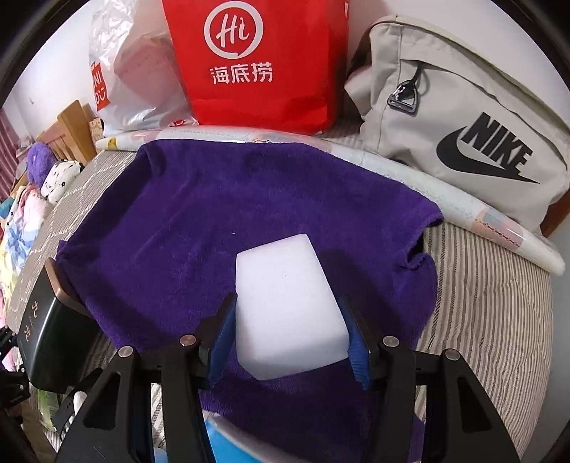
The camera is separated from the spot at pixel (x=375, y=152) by 0.22 m.
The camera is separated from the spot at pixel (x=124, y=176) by 0.21 m.
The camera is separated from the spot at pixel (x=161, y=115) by 0.27 m.
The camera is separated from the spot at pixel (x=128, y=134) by 0.27 m.
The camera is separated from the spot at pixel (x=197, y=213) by 0.20 m.
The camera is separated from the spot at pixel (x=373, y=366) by 0.07 m.
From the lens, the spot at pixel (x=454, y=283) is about 0.16 m away.
